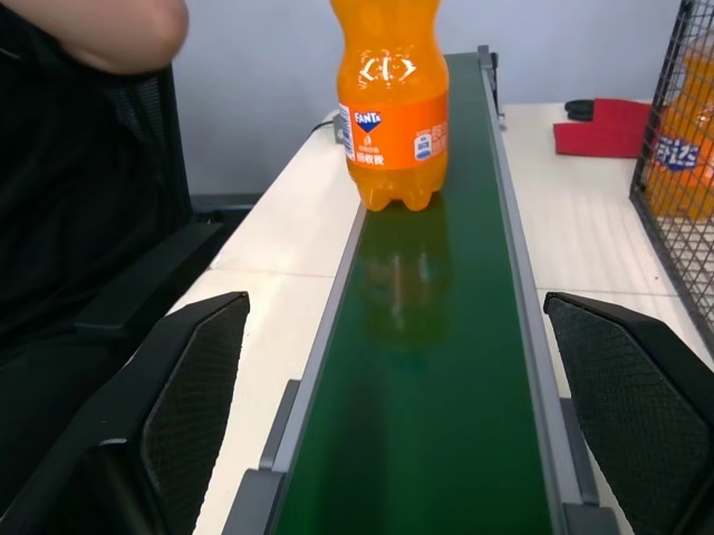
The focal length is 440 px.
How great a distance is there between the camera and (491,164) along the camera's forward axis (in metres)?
0.284

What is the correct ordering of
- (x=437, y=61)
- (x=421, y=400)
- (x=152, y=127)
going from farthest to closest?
(x=152, y=127)
(x=437, y=61)
(x=421, y=400)

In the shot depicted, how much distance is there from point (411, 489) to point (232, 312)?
0.216 ft

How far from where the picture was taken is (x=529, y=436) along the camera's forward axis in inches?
4.90

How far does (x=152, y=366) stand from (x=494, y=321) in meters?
0.125

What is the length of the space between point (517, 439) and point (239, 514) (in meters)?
0.078

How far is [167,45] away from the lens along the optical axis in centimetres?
47.0

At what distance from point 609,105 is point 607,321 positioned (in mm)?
548

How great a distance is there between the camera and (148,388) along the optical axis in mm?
61

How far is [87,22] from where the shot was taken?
0.424m

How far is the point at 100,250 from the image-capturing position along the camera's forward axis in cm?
55.9

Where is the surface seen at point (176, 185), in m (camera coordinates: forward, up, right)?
(0.695, 0.132, -0.284)

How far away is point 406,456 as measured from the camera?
120 millimetres

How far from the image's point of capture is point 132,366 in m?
0.066

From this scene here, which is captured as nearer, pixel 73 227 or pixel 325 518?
pixel 325 518

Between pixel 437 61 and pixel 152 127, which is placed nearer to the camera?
pixel 437 61

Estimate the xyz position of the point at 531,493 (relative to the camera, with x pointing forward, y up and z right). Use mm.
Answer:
(112, -58, 45)

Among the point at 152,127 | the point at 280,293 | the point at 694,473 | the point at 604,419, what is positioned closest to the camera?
the point at 694,473

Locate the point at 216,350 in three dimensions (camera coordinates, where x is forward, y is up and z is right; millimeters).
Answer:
(81, -15, -26)

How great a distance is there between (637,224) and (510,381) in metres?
0.282

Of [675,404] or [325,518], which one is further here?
[325,518]

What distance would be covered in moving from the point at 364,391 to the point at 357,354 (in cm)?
1.6

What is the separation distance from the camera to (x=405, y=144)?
0.713 ft
